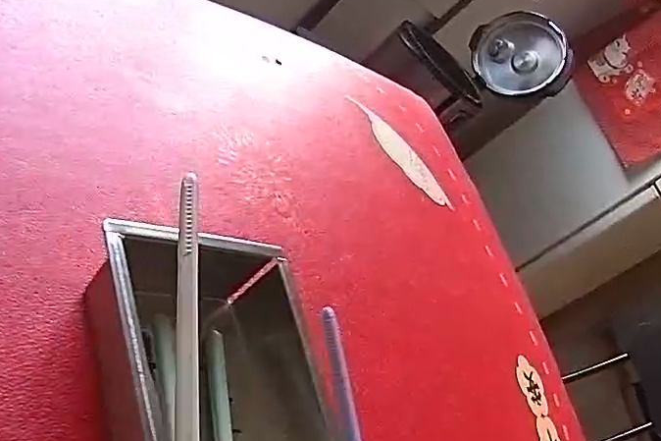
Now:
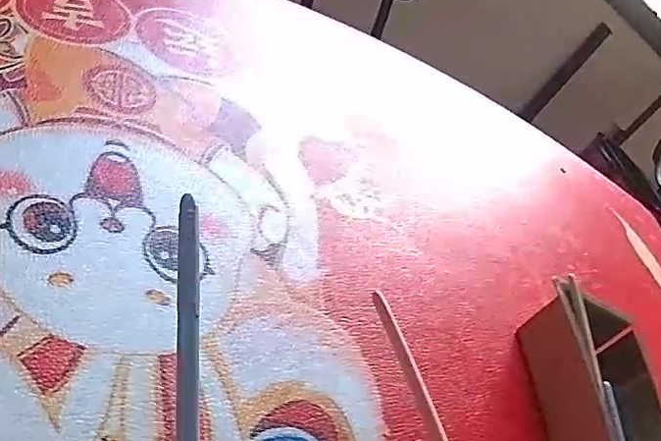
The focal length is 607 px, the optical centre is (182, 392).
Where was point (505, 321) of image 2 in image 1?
[58, 282]
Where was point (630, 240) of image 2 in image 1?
[375, 135]
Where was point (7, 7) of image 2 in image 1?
out of view
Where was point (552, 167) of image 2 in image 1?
[259, 61]
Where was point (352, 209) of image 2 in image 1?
out of view
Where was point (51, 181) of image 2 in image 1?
out of view
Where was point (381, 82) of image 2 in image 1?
out of view
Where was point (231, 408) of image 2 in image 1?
out of view
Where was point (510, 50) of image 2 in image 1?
out of view
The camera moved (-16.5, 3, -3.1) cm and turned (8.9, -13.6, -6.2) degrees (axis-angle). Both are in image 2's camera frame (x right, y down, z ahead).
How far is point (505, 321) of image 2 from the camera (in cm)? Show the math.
In image 1: (58, 282)
Lens distortion: too large to triangulate
Depth by eye ~ 30.6 cm
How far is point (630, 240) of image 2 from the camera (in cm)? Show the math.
In image 1: (375, 135)
Lens distortion: too large to triangulate
Depth by eye ~ 50.1 cm
